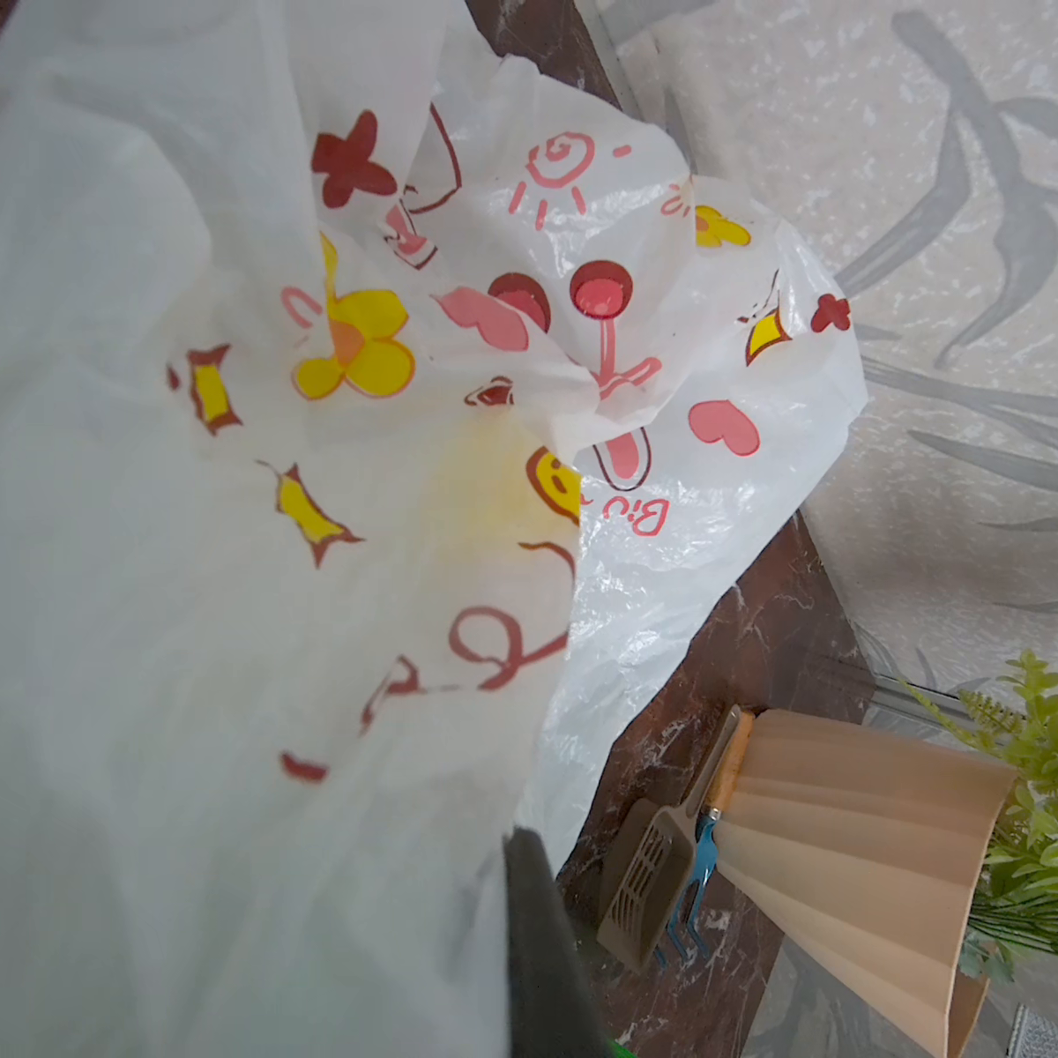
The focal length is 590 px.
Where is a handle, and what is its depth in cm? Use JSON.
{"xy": [731, 718], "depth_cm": 48.8}
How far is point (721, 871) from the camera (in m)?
0.529
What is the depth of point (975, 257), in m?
0.344
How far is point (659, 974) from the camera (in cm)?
50.6
